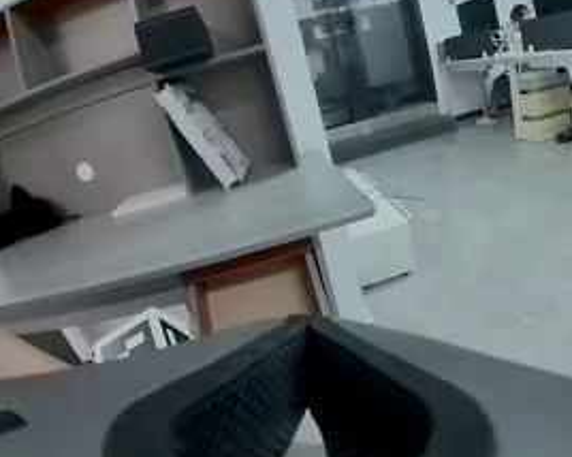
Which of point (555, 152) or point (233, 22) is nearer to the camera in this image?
point (233, 22)

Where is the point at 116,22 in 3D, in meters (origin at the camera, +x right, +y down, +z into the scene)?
(-0.435, -0.485, 0.642)

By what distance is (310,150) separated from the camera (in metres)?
0.804

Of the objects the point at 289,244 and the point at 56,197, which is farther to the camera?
the point at 56,197

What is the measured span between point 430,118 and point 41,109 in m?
3.647

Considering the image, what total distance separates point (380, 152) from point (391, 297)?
224.2 centimetres

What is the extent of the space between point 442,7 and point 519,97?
160.5 centimetres

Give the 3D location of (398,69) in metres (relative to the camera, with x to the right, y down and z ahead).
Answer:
(1.289, -1.802, 3.226)

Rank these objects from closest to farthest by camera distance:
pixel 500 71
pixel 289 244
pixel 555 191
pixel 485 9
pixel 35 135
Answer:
1. pixel 289 244
2. pixel 35 135
3. pixel 555 191
4. pixel 485 9
5. pixel 500 71

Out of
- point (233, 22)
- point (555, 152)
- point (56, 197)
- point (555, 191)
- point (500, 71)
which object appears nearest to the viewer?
point (233, 22)

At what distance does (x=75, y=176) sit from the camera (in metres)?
0.792

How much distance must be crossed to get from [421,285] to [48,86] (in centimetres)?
143.3

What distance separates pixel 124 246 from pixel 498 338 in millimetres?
1120

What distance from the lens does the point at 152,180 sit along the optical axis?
816mm

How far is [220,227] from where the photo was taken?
488 millimetres

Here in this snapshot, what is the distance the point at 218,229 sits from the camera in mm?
482

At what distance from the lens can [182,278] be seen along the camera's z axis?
474 millimetres

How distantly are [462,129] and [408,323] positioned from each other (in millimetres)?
2910

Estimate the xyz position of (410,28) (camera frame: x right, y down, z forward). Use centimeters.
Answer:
(142.2, -224.1, 301.1)

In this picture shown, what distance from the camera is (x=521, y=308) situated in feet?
3.320

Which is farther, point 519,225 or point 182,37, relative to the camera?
point 519,225

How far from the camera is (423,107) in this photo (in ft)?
11.083

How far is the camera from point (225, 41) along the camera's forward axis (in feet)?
2.257
